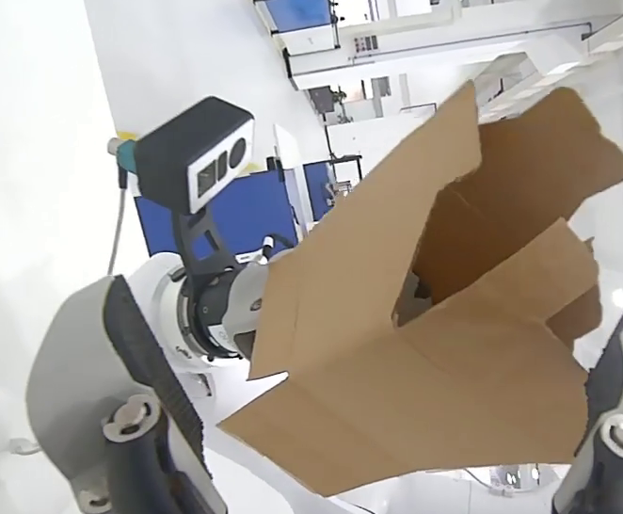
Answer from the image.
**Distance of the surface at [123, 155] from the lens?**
about 24.4 centimetres

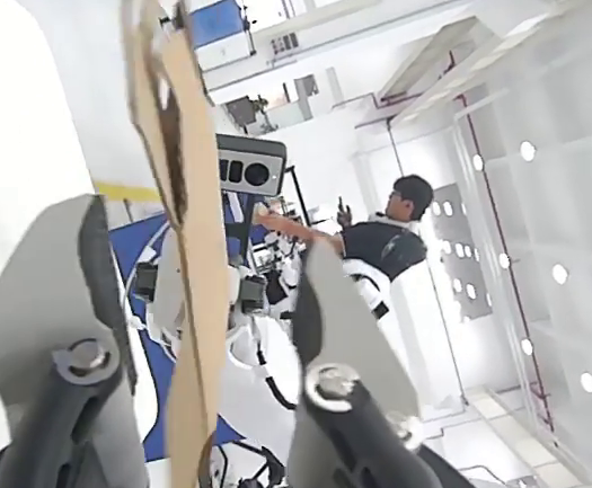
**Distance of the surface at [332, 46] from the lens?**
about 593.3 centimetres

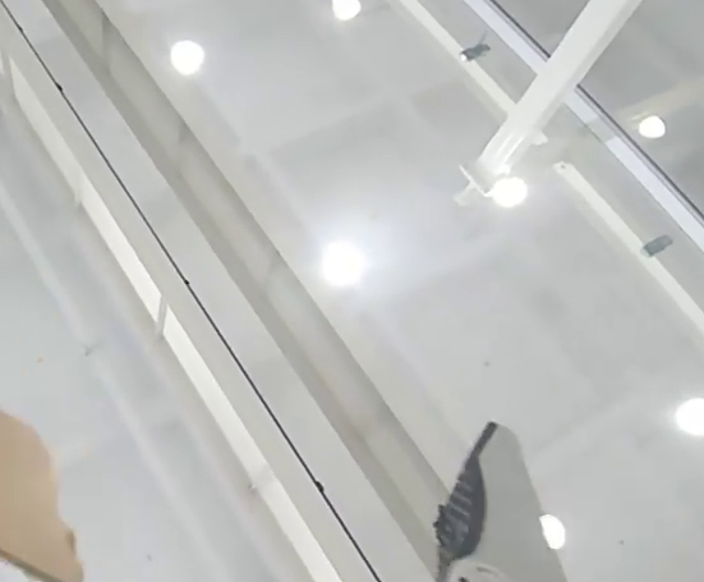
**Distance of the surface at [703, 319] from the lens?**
about 443.1 centimetres

